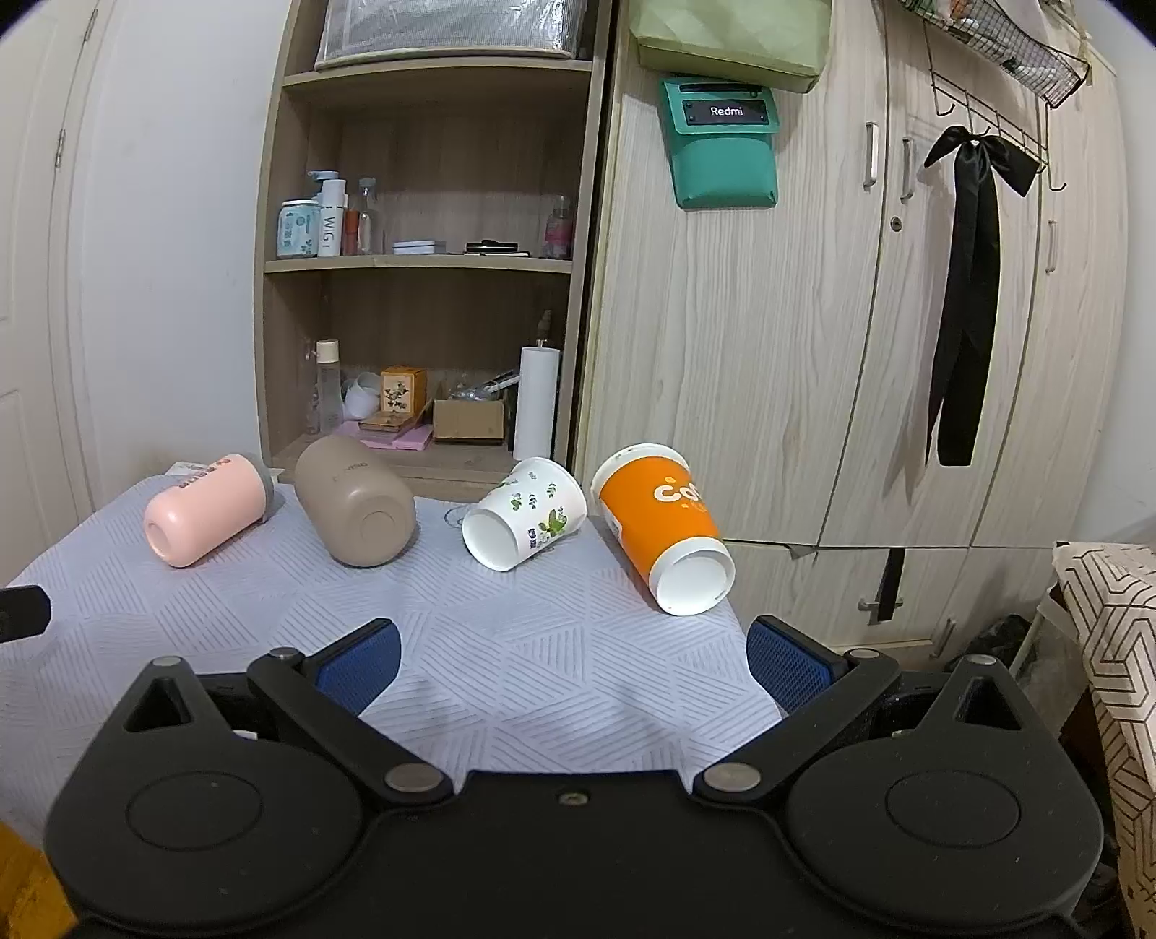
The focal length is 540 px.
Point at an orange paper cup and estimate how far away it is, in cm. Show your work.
Location: (644, 490)
Endpoints: (626, 553), (704, 505)
Span in pixels = √((704 − 626)² + (553 − 505)²) = 92 px
Physical span ≈ 6.6 cm
Depth = focal length × physical span ÷ span in pixels = 540 × 6.6 ÷ 92 = 38.7 cm
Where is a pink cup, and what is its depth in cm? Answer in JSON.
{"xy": [194, 516], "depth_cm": 32.4}
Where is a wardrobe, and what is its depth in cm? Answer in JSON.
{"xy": [768, 344], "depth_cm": 65.1}
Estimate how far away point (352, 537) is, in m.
0.351
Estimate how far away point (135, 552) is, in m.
0.336
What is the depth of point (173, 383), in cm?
102.0
